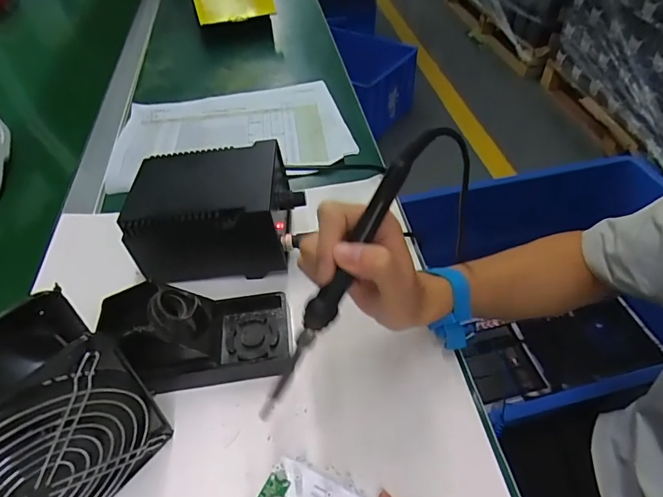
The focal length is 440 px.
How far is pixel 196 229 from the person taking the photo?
406 mm

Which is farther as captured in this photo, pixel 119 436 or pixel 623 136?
pixel 623 136

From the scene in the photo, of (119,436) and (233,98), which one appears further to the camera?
(233,98)

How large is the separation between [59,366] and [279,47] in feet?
2.514

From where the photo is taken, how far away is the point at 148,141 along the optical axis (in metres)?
0.621

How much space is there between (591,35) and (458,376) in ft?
4.668

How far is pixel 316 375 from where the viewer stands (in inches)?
14.46

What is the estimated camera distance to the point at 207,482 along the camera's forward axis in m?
0.328

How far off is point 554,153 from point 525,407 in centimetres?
122.0

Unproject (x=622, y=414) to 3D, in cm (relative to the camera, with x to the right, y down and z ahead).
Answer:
(33.2, 18.9, 49.3)

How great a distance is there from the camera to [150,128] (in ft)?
2.123

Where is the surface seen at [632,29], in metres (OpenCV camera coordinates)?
(0.839, -0.612, 1.201)

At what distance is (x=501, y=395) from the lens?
76.8 cm

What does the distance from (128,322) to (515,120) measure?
142.6 cm

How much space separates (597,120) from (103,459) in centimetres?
157.0

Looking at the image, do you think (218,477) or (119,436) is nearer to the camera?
(119,436)

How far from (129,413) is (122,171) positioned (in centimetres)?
35.8

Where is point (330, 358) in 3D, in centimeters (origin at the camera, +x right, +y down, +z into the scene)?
(-0.1, 9.4, 37.7)

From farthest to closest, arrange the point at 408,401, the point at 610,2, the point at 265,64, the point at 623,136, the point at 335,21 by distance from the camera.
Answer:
the point at 335,21 > the point at 623,136 > the point at 610,2 > the point at 265,64 > the point at 408,401

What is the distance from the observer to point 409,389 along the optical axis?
1.198ft

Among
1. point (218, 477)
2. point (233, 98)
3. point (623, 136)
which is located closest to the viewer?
point (218, 477)

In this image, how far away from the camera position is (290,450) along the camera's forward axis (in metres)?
0.343

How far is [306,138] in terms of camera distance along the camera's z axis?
62.3 centimetres
